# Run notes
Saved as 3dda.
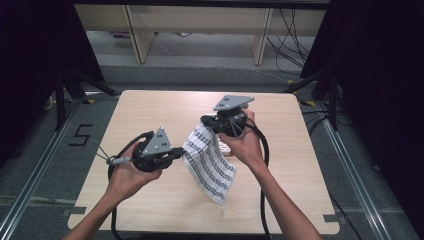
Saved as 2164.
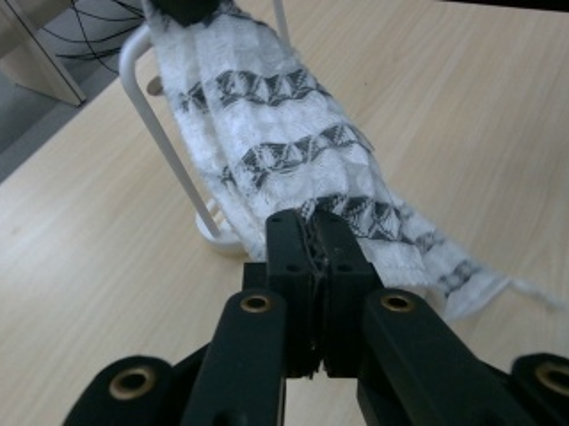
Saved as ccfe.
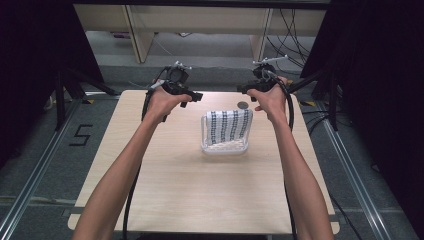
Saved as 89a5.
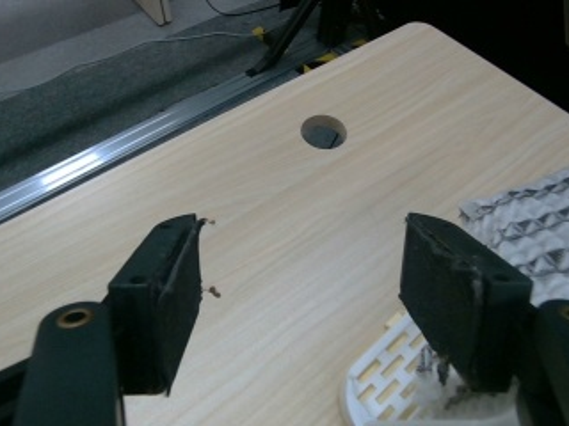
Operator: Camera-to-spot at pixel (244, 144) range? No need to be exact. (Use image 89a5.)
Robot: 40 cm.
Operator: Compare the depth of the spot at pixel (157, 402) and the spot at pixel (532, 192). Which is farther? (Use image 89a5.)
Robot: The spot at pixel (157, 402).
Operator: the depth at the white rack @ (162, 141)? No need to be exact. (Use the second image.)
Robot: 22 cm.
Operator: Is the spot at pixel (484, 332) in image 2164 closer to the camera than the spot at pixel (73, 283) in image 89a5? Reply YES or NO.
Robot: YES.
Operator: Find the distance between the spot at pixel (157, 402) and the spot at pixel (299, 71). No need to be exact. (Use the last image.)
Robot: 129 cm.
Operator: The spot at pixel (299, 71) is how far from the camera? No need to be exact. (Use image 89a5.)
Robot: 138 cm.
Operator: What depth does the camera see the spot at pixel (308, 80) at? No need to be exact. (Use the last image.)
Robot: 45 cm.
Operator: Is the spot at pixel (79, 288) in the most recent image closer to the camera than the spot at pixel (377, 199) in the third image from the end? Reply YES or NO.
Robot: NO.
